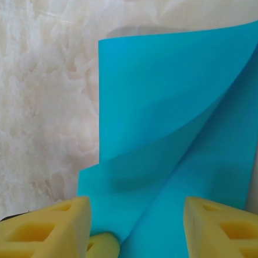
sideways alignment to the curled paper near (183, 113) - right 21mm
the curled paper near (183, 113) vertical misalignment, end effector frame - up 30mm
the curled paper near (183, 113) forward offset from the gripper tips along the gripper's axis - 26mm
